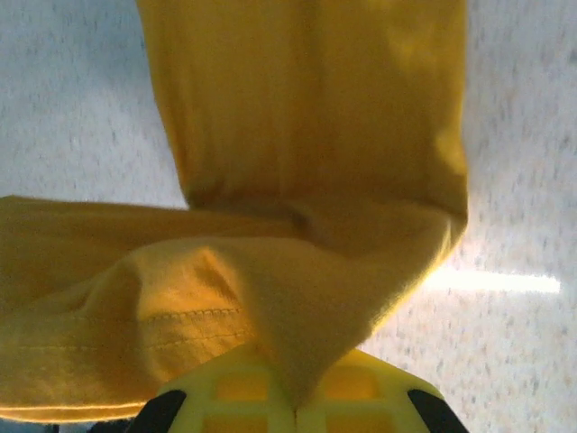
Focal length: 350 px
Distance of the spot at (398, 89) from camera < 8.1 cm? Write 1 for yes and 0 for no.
0
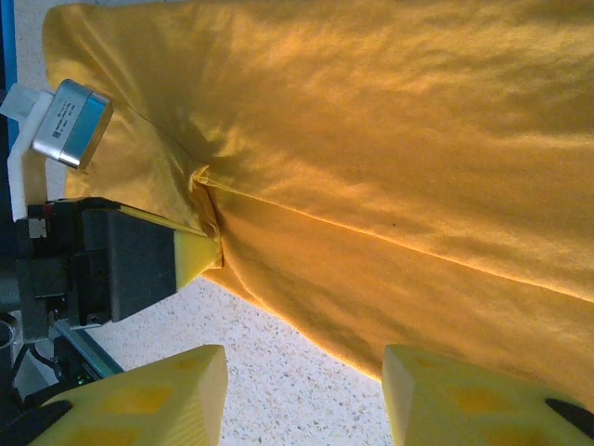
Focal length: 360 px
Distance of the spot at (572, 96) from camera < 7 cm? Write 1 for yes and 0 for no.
0
